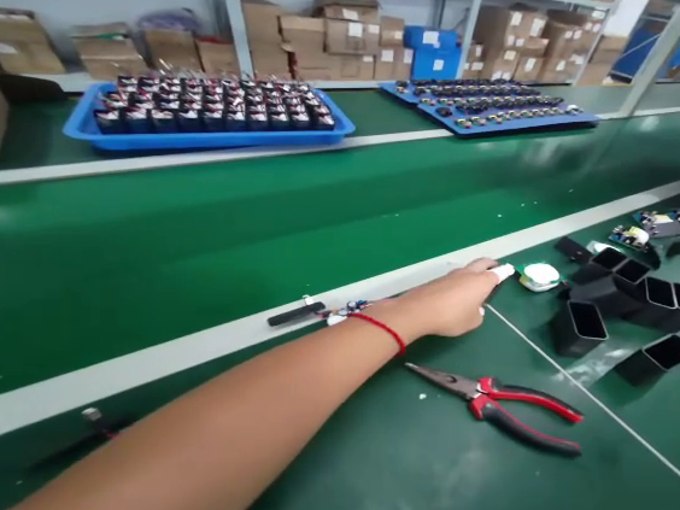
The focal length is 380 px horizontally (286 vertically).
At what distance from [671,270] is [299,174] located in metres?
0.625

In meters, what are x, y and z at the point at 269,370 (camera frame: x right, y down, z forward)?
(-0.033, 0.077, 0.213)

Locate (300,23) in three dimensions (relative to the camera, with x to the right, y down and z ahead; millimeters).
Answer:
(-263, -2104, 2614)

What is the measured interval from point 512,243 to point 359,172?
1.042ft

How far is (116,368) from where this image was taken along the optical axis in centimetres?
37.6

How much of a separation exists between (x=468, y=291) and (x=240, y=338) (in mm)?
213

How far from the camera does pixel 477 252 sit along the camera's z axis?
48.1 centimetres

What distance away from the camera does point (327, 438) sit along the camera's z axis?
1.075 feet

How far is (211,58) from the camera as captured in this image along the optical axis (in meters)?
2.675

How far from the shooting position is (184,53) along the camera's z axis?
2.693 m

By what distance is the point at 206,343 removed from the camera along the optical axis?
384 millimetres

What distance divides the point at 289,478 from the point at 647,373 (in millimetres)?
346

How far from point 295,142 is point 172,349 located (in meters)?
0.504

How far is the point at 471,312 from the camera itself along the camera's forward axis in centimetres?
30.9

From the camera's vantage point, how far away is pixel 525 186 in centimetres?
62.6

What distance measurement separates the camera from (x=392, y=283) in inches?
16.67

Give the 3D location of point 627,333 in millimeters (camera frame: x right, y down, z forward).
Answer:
(320, 120, 368)

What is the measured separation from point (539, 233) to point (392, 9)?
3.430m
